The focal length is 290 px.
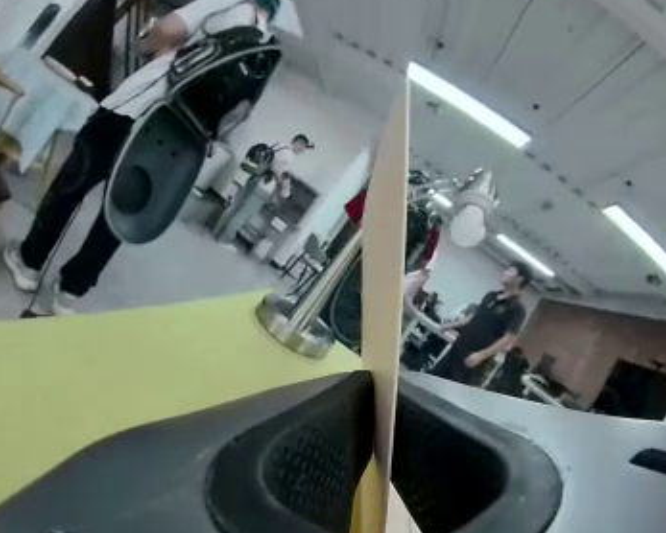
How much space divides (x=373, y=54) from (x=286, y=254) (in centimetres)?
287.6

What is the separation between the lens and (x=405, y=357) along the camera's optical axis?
3714mm

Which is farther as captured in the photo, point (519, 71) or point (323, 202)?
point (323, 202)

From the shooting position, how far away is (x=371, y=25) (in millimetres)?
2392

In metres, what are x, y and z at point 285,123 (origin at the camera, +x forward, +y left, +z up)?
(4.160, 0.781, 2.187)

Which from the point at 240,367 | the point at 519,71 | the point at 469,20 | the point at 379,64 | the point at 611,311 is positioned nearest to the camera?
the point at 240,367

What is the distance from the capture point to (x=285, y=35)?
10.966 feet

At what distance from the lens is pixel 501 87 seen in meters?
2.04

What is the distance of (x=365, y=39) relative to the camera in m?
2.65

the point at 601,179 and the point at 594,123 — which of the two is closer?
the point at 594,123

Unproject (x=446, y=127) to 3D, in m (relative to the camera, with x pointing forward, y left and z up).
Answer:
(3.274, -1.435, 1.778)

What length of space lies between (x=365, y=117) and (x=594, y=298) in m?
5.07

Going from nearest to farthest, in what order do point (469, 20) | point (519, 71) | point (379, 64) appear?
1. point (469, 20)
2. point (519, 71)
3. point (379, 64)

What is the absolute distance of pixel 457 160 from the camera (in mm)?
3822

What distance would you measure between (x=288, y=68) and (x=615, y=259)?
228.34 inches

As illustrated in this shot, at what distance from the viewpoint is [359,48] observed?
2.88 m

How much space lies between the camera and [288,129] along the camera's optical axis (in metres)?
4.16

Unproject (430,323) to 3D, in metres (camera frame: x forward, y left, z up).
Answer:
(3.193, -1.101, -0.664)

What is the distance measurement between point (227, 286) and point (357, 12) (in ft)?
9.98

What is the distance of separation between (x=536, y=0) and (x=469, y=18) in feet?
1.62

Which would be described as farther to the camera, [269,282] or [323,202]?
[323,202]

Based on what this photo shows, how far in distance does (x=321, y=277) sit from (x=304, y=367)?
15.2 cm

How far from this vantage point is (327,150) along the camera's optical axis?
4.13 meters
